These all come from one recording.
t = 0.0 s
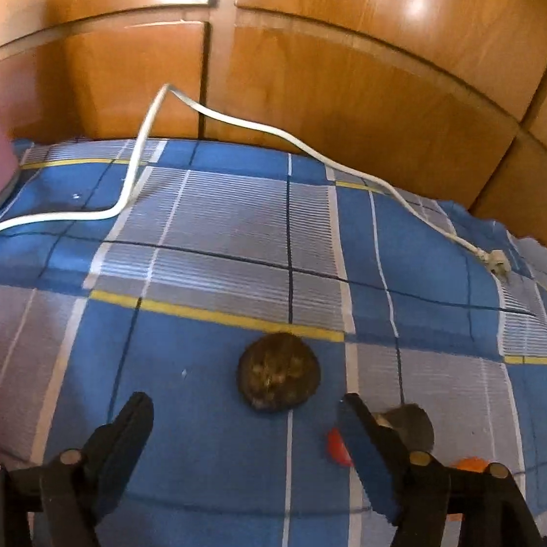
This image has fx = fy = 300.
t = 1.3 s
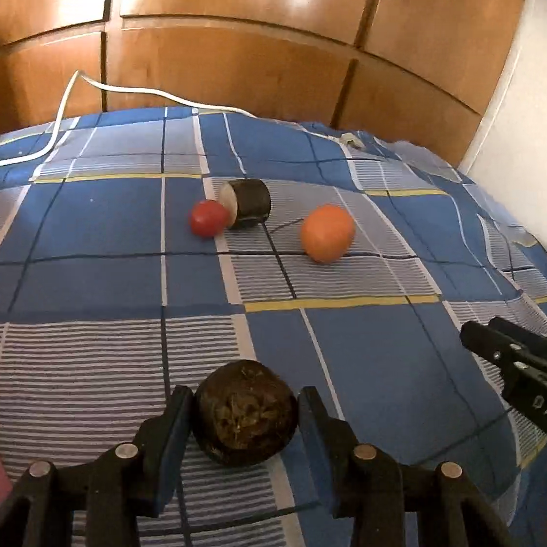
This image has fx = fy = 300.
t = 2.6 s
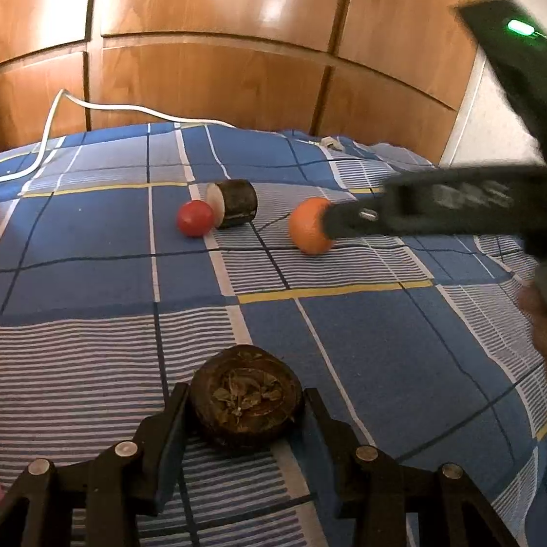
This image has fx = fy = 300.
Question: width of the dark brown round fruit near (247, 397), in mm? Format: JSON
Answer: {"value_mm": 39}

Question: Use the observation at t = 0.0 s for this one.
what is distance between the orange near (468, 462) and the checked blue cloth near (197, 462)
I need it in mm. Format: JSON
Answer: {"value_mm": 155}

